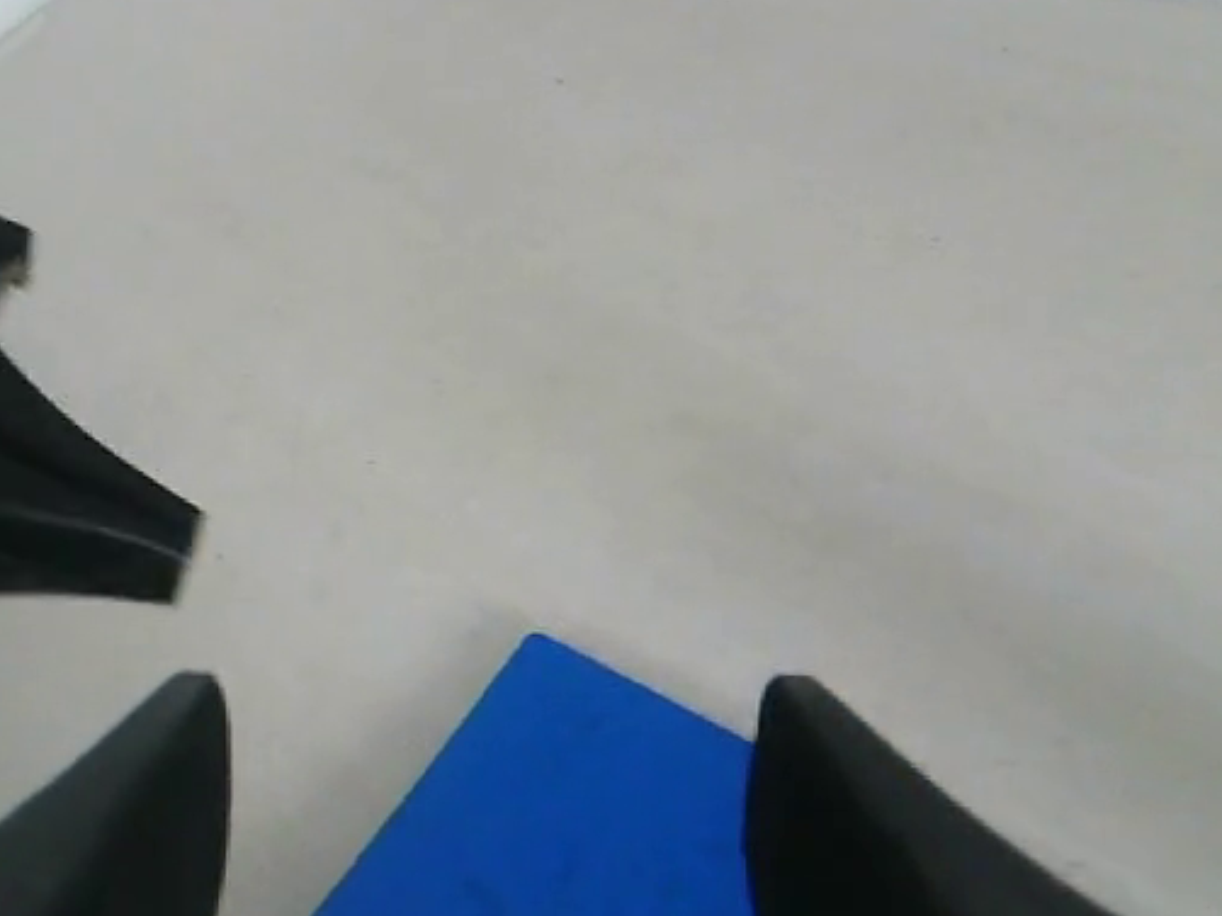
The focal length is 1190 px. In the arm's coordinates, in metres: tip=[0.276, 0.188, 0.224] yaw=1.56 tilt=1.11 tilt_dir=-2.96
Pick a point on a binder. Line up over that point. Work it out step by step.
Binder: at (550, 880)
Spot straight below the gripper: below the image
Offset right in the image ≈ -0.066 m
Offset up in the image ≈ 0.078 m
Image right, in the arm's axes = (cos(yaw), sin(yaw)) = (cos(1.56), sin(1.56)) = (0.011, 1.000)
Image up, in the arm's axes = (-sin(yaw), cos(yaw)) = (-1.000, 0.011)
Move = offset right × image right + offset up × image up = -0.066 × (0.011, 1.000) + 0.078 × (-1.000, 0.011) = (-0.079, -0.065) m
New position = tip + move = (0.276, 0.188) + (-0.079, -0.065) = (0.197, 0.123) m
Length of the move = √((-0.079)² + (-0.065)²) = 0.102 m
Lined up before the move (within 0.02 m)? 0.102 ≥ 0.02, so no
